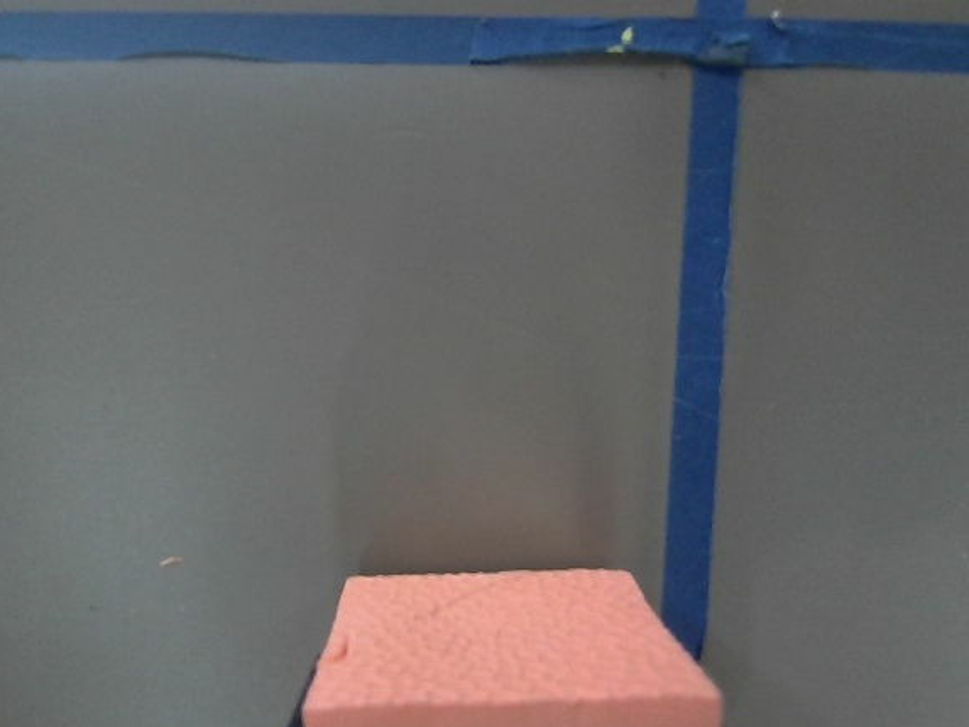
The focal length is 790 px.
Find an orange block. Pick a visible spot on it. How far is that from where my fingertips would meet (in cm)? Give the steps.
Where the fingertips would meet: at (489, 690), depth ≈ 16.0 cm
Orange block: at (501, 692), depth ≈ 11.1 cm
Forward = object depth − fingertip depth = 11.1 − 16.0 = -4.9 cm
Right of the fingertips ≈ -0.2 cm
Down from the fingertips ≈ -1.8 cm
Total distance = √(forward² + right² + down²) = √((-4.9)² + (-0.2)² + (-1.8)²) = 5.2 cm
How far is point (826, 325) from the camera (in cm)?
16.4
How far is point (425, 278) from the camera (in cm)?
16.5
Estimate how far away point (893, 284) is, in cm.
16.3
